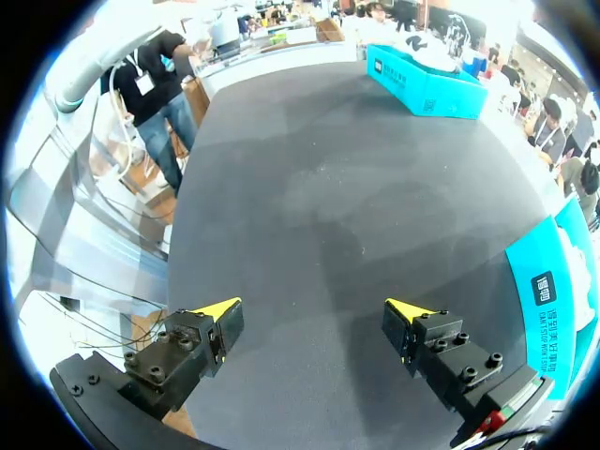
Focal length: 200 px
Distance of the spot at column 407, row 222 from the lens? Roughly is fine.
roughly 30 centimeters
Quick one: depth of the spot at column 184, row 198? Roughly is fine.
roughly 38 centimeters
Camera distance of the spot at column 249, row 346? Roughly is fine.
roughly 24 centimeters
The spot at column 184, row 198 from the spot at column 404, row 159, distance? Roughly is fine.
roughly 49 centimeters
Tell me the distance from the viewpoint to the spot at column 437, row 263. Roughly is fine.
roughly 26 centimeters
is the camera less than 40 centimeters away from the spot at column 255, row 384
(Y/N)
Y
